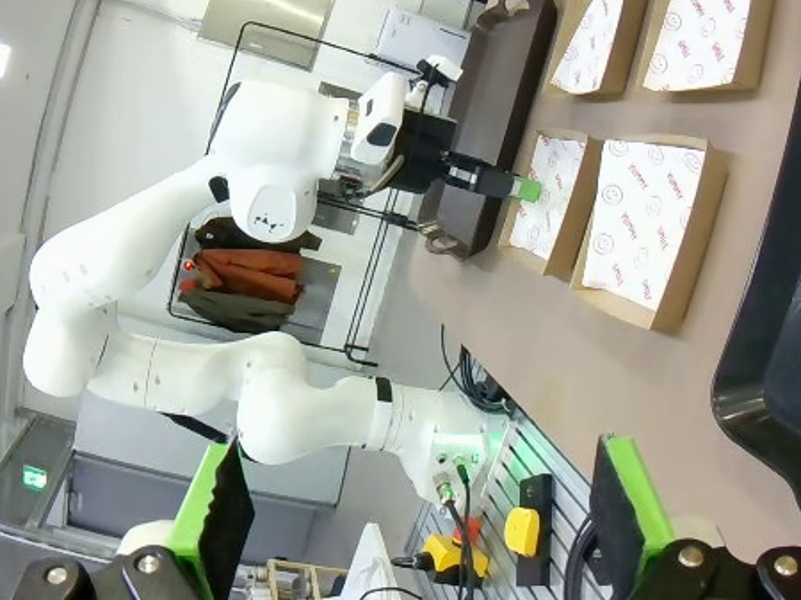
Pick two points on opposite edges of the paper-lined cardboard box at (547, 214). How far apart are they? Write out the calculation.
True size ≈ 15.1 cm
Edges: (532, 269), (571, 133)
Size in pixels = √((571 - 532)² + (269 - 133)²) = 141 px
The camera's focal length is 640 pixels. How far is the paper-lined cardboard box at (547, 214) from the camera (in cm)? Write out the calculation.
Distance from the camera = focal length × true size / size in pixels = 640 × 15.1 / 141 = 68.5 cm
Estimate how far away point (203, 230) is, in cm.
383.2
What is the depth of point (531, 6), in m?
0.84
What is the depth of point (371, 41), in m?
4.11
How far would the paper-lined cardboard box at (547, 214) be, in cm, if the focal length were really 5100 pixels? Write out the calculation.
Distance from the camera = focal length × true size / size in pixels = 5100 × 15.1 / 141 = 546.2 cm
